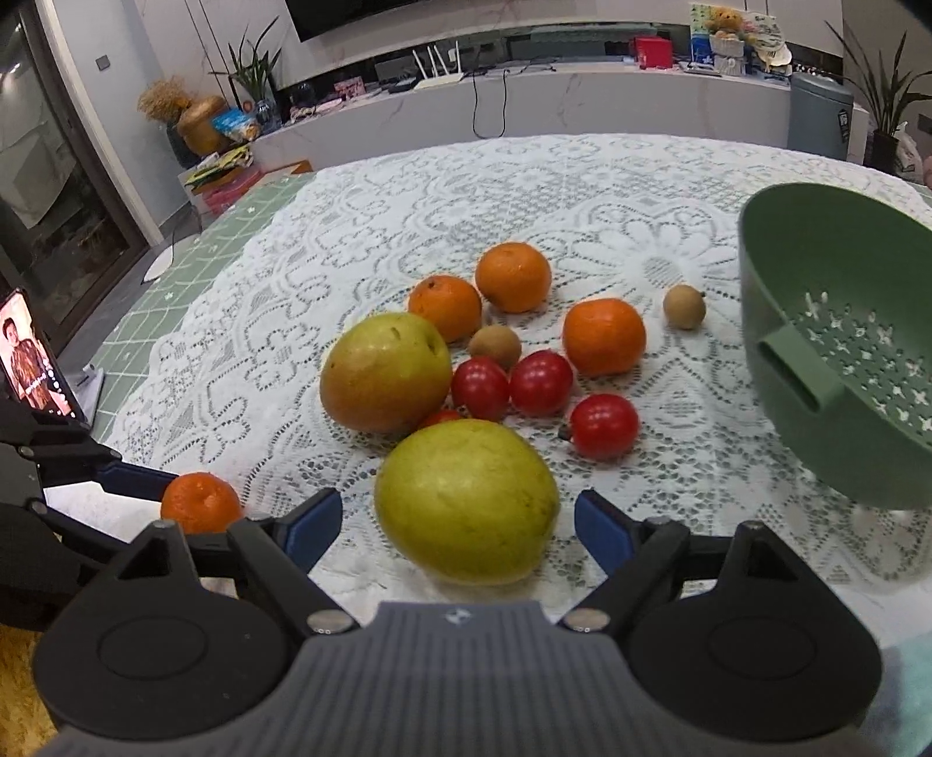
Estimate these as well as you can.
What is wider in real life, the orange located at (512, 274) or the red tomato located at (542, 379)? The orange
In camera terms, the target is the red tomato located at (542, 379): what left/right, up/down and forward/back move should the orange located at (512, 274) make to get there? Right 0.8 cm; down 6.3 cm; back 4.4 cm
